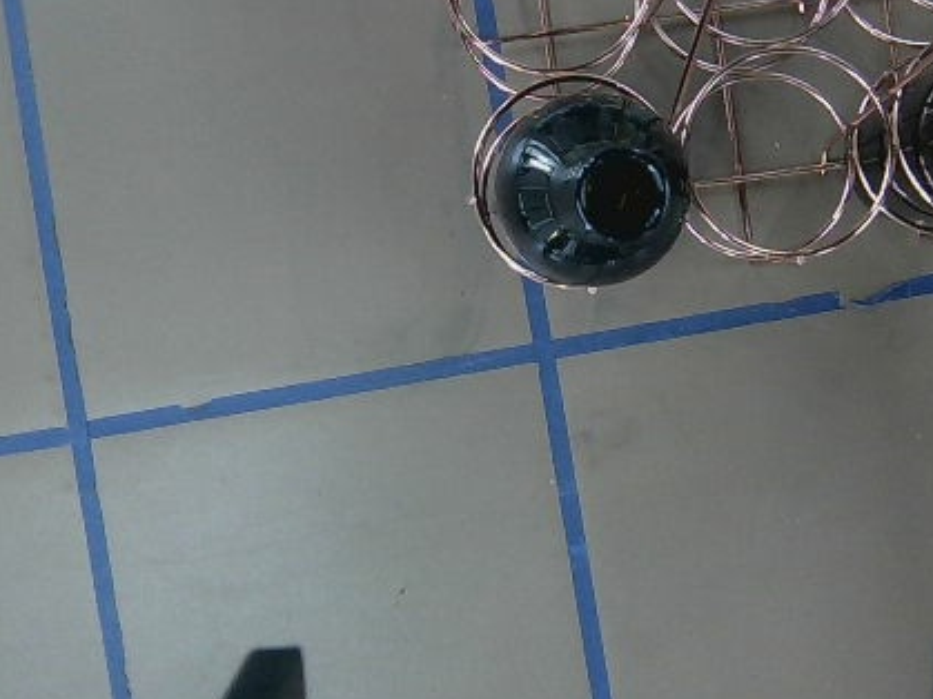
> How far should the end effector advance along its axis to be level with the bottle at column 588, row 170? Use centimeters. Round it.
13cm
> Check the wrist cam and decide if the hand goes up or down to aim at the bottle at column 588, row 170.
up
